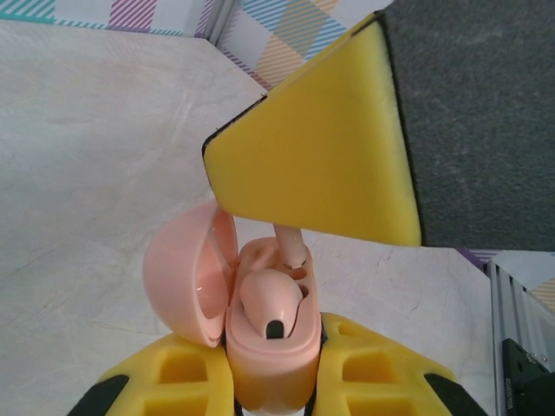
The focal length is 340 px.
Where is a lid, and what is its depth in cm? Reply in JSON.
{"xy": [192, 255], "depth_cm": 6.5}
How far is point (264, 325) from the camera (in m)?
0.07
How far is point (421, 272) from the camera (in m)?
0.48
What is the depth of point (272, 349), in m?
0.06
